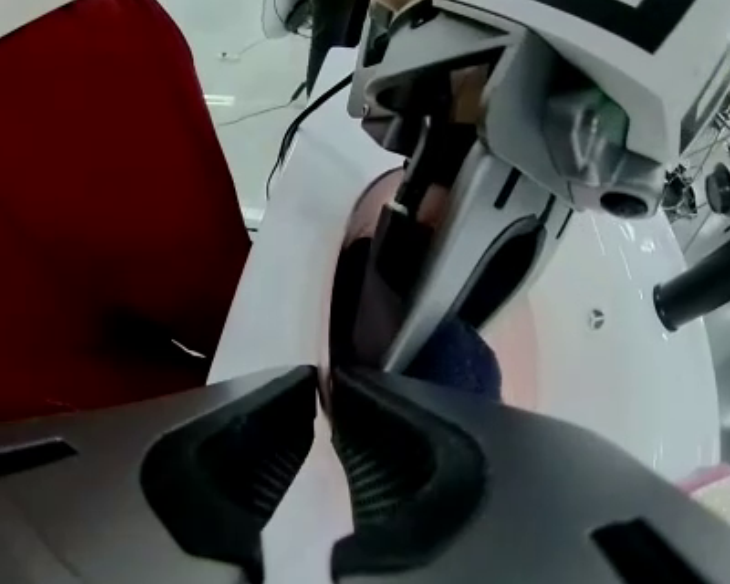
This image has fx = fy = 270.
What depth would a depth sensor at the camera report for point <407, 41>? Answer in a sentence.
Point <407, 41> sits about 81 mm away.
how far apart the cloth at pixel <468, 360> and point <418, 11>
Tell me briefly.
Looks like 145 mm.
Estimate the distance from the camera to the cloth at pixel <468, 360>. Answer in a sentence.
I'd estimate 114 mm.
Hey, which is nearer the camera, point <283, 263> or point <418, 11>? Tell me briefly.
Point <418, 11>, by the look of it.
